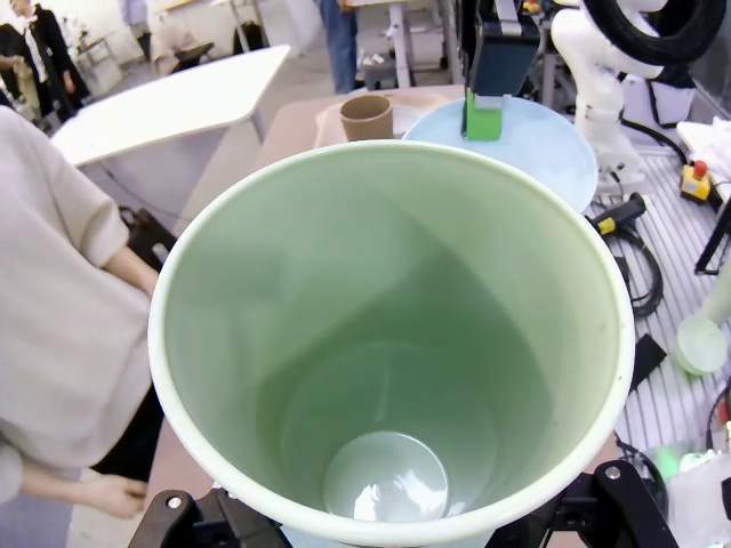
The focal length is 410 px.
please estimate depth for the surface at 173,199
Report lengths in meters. 2.322
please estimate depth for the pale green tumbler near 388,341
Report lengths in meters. 0.159
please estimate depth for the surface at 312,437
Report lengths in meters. 0.162
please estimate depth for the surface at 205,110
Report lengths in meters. 1.189
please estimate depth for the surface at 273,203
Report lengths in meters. 0.113
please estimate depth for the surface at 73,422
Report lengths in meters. 0.467
